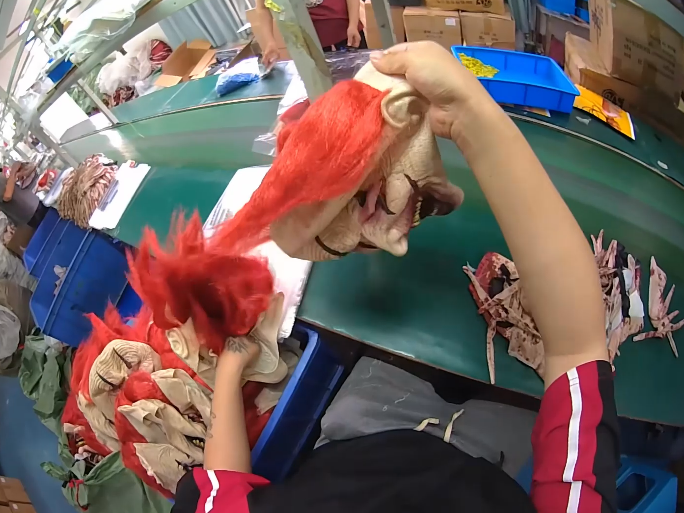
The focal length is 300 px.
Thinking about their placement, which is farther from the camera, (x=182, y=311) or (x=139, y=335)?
(x=139, y=335)

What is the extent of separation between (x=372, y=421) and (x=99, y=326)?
0.680 meters

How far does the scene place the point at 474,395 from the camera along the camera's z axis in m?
0.587

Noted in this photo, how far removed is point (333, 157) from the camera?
0.248 meters

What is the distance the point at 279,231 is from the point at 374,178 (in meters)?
0.132

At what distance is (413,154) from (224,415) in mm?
490

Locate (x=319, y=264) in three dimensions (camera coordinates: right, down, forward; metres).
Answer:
(-0.048, 0.018, 0.647)

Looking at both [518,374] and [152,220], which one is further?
[152,220]

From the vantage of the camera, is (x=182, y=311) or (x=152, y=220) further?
(x=152, y=220)

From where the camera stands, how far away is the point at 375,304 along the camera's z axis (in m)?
0.581

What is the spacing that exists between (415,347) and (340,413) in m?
0.189

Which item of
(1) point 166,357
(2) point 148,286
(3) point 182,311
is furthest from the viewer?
(1) point 166,357

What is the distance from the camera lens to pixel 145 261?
0.414m

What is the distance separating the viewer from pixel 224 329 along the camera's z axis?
1.740 ft

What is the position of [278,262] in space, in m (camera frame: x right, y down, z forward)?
(-0.134, 0.013, 0.632)

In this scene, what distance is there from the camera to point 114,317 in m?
0.624

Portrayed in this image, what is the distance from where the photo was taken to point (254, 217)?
0.993 ft

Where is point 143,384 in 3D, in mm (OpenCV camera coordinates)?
(-383, 255, 462)

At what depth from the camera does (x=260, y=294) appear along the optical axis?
0.509 meters

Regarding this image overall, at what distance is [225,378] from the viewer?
48.2cm

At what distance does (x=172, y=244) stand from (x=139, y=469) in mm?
481

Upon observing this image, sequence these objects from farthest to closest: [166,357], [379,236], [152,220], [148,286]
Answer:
[152,220] > [166,357] > [148,286] > [379,236]

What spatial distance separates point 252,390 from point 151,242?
398 millimetres
